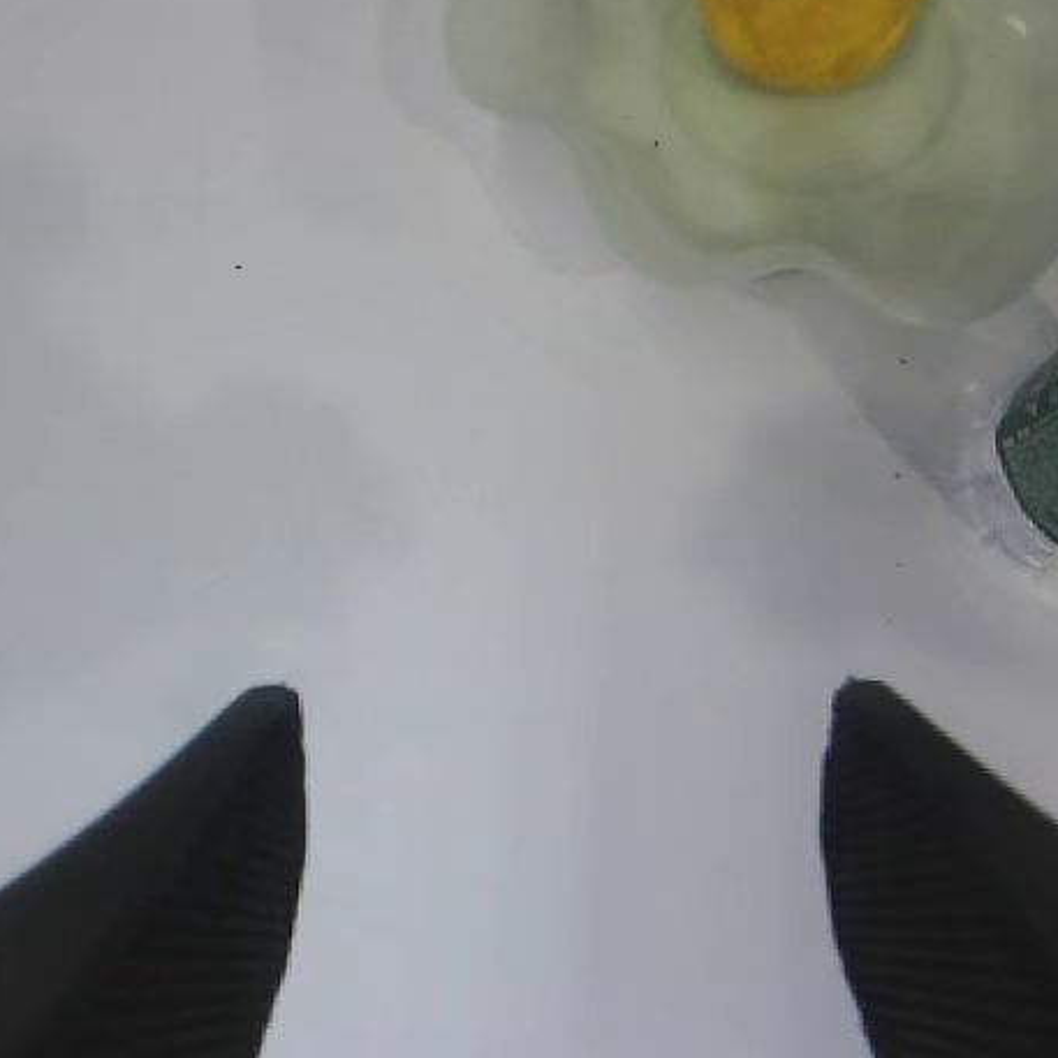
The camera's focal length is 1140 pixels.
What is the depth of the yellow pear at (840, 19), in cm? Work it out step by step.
Actual span ~ 5.8 cm
Edges: (704, 19), (915, 19)
Apparent span = 915 - 704 = 211 px
Distance from the camera = focal length * actual span / apparent span = 1140 * 5.8 / 211 = 31.3 cm
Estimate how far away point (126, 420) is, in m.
0.32
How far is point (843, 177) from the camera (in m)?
0.34
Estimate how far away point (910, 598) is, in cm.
30.6
